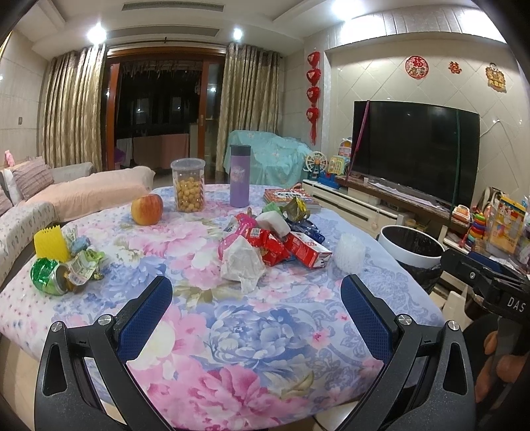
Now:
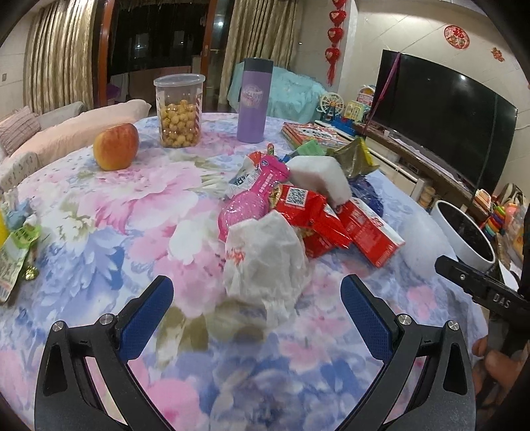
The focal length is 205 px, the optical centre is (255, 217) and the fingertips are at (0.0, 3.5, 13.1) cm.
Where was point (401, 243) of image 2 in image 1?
[324, 252]
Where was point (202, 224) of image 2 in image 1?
[209, 253]
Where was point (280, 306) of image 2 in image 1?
[248, 283]
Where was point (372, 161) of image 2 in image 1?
[306, 209]
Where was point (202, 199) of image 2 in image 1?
[208, 241]
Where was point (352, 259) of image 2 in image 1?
[296, 266]
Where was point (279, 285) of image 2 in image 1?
[246, 271]
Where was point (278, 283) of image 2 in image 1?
[245, 270]
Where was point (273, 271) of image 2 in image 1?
[242, 261]
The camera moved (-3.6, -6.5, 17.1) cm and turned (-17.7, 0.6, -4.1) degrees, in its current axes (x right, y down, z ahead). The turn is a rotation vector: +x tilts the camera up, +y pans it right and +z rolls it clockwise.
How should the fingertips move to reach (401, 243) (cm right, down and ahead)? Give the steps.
Same point in image 1: (324, 252)
Lens distortion: too large to triangulate
Depth by eye ~ 17.8 cm
Right of the camera ~ 15.9 cm
Down from the camera ~ 2.8 cm
Offset = (right, down, depth) - fingertips = (15.9, 2.8, 17.8) - (0.0, 3.5, 13.1) = (15.9, -0.7, 4.7) cm
Would closing now pinch that exact spot? no
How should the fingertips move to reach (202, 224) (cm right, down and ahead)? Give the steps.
Same point in image 1: (209, 253)
Lens distortion: small
Corrected for the turn = (209, 253) rotated by (17.7, -0.6, 4.1) degrees = (207, 186)
Parallax in y = 186 - 224 = -38 px
Pixels from centre = 186 - 217 = -31 px
Depth = (focal length * move down - pixels from centre * move ahead) / parallax = (205 * (-6.5) - (-31) * 17.1) / (-38) = (-1332.5 - (-530.1)) / (-38) = -802.4 / (-38) = 21.1 cm
Right of the camera = (x - centre x) * depth / focal length = (202 - 255) * 21.1 / 205 = -5.5 cm
Down from the camera = (y - centre y) * depth / focal length = (224 - 217) * 21.1 / 205 = 0.7 cm
Offset = (right, down, depth) - fingertips = (-5.5, 0.7, 21.1) - (0.0, 3.5, 13.1) = (-5.5, -2.8, 8.0) cm
Would closing now pinch that exact spot? no
